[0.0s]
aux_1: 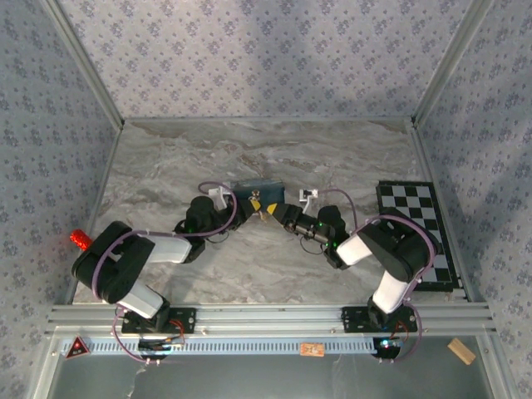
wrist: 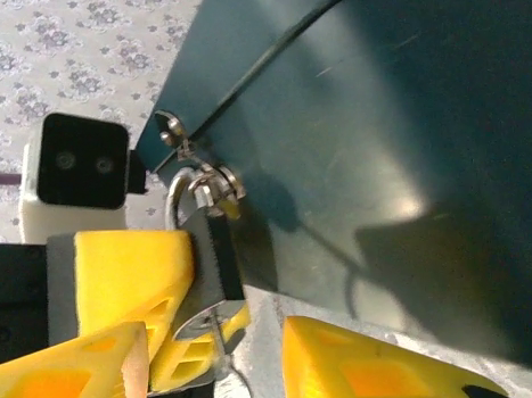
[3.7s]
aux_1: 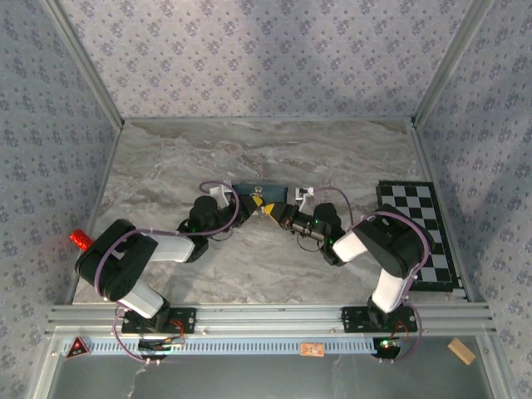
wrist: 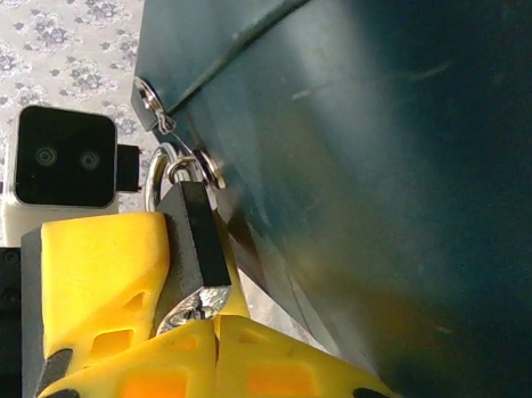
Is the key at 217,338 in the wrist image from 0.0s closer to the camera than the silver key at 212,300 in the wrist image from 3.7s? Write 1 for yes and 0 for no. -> 0
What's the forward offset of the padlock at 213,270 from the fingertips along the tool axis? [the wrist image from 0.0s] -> 25 millimetres
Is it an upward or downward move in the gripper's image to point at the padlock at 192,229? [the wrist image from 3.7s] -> Up
